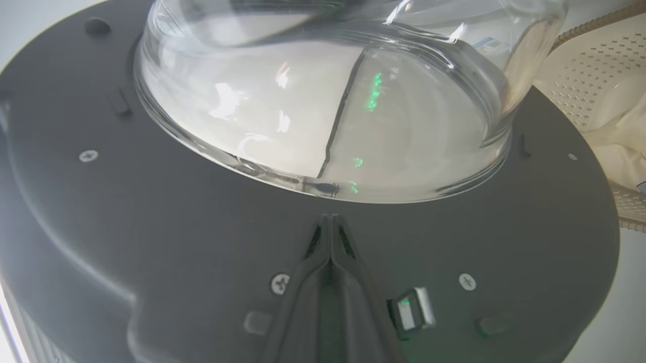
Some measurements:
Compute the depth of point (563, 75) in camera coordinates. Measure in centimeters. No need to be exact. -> That's 36 cm.
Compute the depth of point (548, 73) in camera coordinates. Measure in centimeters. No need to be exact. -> That's 36 cm.
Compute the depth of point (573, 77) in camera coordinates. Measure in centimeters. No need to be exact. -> That's 36 cm.
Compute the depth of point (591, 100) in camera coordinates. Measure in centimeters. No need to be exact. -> That's 36 cm.
